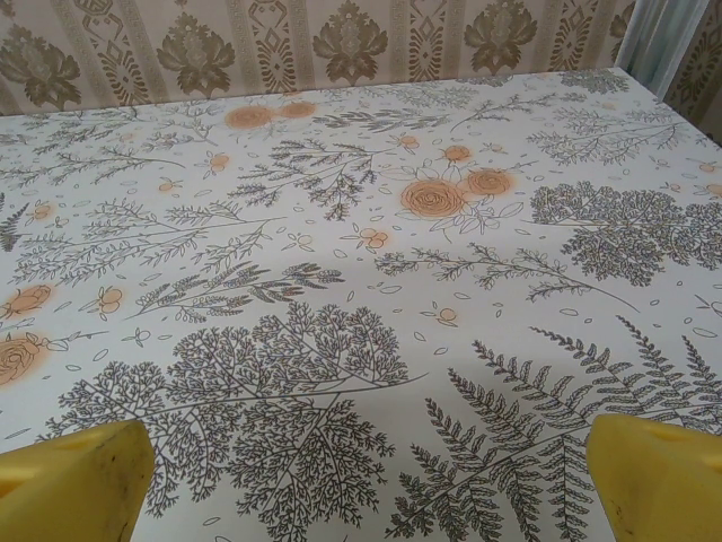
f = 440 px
How far does point (672, 167) lie from the point of view of this shot? Tell me briefly.
=> Point (672, 167) is at a depth of 29.4 cm.
How far does point (256, 322) lie from the point of view of this shot? Tell me briefly.
=> Point (256, 322) is at a depth of 21.7 cm.
How far does point (254, 440) lie from the point of view of this shot? Tell me briefly.
=> Point (254, 440) is at a depth of 17.6 cm.
How far does point (426, 238) lie from the point of view of this shot? Tell me briefly.
=> Point (426, 238) is at a depth of 25.4 cm.
